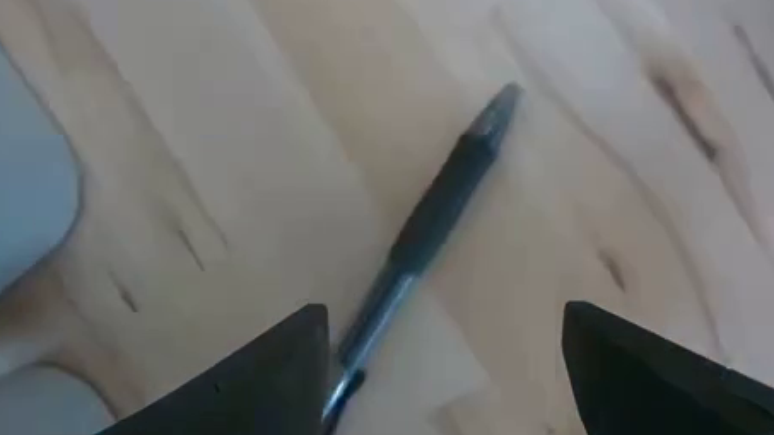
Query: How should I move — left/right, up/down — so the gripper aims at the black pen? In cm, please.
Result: Left: 0.0 cm, up: 0.3 cm.
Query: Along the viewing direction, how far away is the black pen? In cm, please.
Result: ~15.2 cm.
